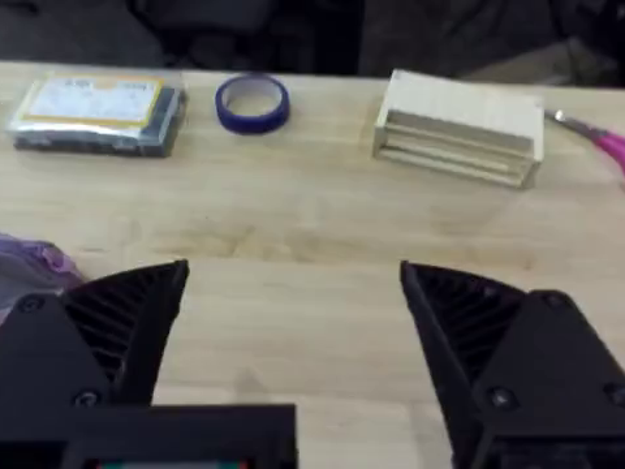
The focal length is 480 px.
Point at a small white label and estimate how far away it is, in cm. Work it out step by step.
Position in the image: (111, 99)
Edges: (34, 96), (152, 102)
Apparent size = √((152 − 34)² + (102 − 96)²) = 118 px
True size ≈ 15.0 cm
Depth = focal length × true size / apparent size = 480 × 15.0 / 118 = 61.0 cm
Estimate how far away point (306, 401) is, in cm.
41.5
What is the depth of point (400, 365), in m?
0.433
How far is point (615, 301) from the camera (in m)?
0.471
